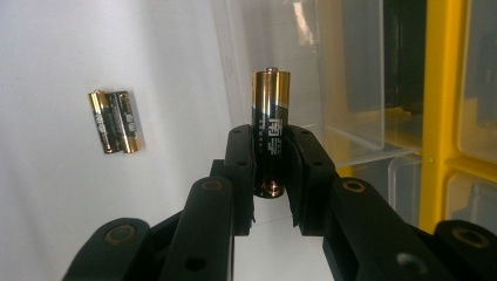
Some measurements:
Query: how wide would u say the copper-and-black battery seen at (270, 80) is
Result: around 0.012 metres
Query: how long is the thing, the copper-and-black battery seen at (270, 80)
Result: around 0.053 metres
